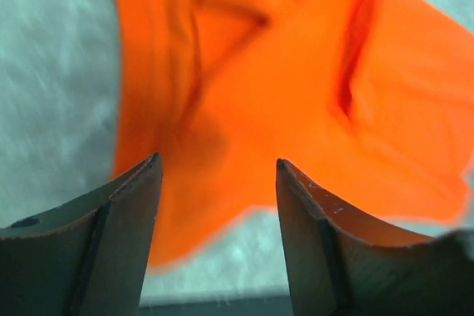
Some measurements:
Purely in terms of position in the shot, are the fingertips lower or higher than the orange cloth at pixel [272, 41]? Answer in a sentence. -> The fingertips are lower in the shot.
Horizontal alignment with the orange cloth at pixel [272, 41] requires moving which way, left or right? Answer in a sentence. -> With the gripper as reference, the orange cloth at pixel [272, 41] sits to the right.
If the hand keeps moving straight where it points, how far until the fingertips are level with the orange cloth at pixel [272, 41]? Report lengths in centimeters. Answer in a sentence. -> Along the gripper's pointing direction, the orange cloth at pixel [272, 41] lies ahead of the fingertips by 10.4 cm.
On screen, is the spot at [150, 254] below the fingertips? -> Yes.
